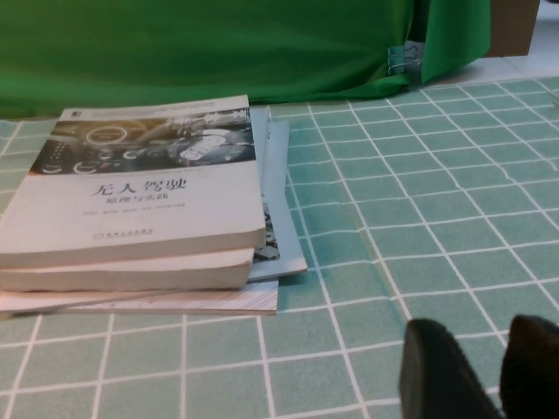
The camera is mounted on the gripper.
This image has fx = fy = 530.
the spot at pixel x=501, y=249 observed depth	38.4 centimetres
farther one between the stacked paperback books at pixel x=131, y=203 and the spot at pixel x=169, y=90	the spot at pixel x=169, y=90
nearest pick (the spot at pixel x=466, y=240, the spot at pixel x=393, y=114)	the spot at pixel x=466, y=240
